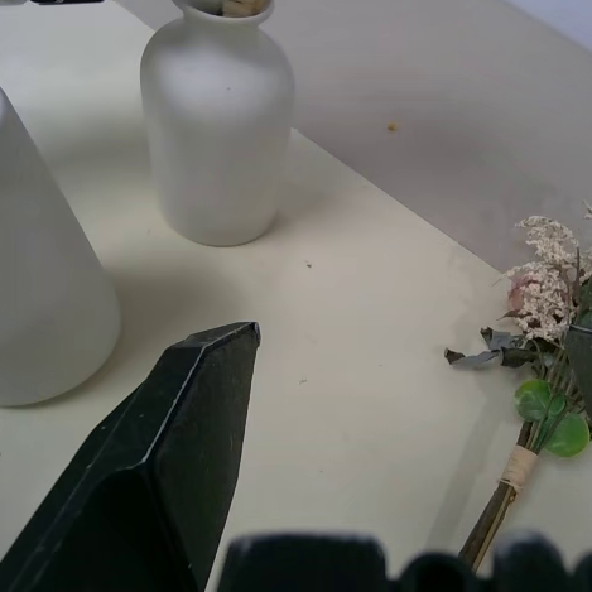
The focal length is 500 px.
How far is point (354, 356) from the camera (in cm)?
30.1
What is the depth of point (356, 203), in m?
0.37
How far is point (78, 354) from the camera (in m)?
0.23
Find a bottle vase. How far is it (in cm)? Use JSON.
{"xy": [217, 126], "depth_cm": 24.1}
